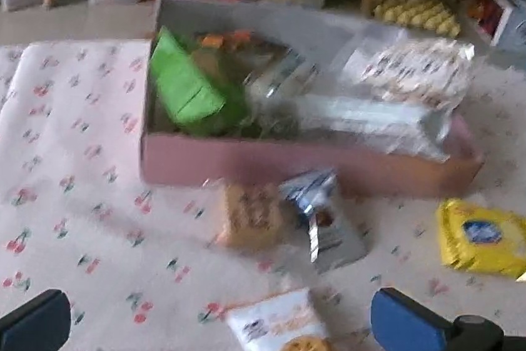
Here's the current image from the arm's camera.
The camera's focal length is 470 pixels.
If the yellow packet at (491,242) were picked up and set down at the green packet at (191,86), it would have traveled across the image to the left.
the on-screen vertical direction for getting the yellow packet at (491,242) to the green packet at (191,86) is up
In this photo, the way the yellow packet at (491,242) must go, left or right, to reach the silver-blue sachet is left.
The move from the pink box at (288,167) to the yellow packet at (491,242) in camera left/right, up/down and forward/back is 14.5 centimetres right, 5.1 centimetres down and 1.3 centimetres back.
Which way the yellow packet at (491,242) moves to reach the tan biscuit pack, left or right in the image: left.
